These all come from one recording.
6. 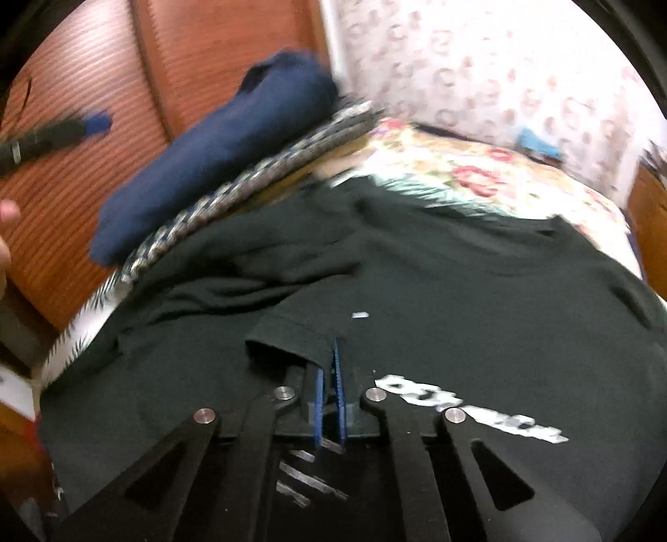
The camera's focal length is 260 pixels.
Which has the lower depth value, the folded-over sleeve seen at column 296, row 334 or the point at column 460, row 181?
the folded-over sleeve seen at column 296, row 334
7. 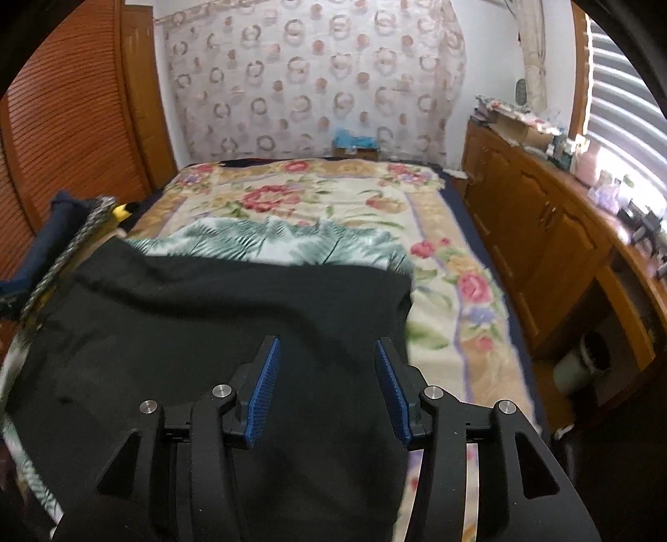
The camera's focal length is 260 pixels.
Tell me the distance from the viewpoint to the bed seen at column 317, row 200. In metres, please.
about 0.988 m
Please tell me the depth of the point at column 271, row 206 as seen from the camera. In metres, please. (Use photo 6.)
about 0.182 m
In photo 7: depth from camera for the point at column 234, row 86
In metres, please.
about 1.486 m
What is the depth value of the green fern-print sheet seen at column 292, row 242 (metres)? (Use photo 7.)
about 0.330 m
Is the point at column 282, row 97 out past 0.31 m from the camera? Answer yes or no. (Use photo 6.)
no
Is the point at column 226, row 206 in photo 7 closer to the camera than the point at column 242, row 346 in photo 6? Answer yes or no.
no
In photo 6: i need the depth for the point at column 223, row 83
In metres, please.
about 0.626 m
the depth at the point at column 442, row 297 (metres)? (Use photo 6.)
about 0.150 m
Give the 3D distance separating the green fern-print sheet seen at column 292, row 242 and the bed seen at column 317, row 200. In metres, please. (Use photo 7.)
about 0.706 m
